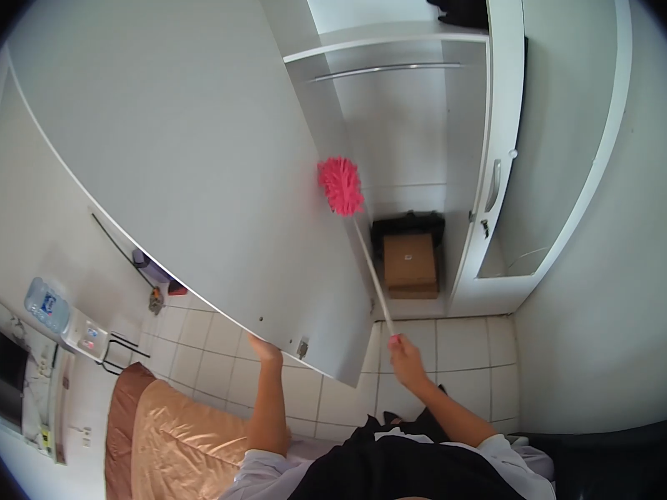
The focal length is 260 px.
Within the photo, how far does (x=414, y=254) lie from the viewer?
1.236 m

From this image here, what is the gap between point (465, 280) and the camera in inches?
35.25

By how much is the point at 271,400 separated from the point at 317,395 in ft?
3.262

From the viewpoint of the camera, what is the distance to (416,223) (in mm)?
1233

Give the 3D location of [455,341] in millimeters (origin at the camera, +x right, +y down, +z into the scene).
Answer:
(660, 494, 1204)

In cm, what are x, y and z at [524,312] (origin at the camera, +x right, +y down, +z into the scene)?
(95.6, 31.3, 99.3)

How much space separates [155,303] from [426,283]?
235.5cm

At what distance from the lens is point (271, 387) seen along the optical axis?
1.340 feet

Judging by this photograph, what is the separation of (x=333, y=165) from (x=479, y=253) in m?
0.557

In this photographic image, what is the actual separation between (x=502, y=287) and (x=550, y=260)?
10.30 inches

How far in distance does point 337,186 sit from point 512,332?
1299 millimetres

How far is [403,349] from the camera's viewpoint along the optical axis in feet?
1.358

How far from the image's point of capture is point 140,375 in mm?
964

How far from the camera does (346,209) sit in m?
0.516

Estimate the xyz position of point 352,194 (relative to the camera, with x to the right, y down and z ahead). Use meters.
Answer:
(0.038, -0.115, 0.517)

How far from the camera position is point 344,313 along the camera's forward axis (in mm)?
884

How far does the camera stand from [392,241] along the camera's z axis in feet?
4.229

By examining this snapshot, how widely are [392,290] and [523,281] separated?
65.6 cm
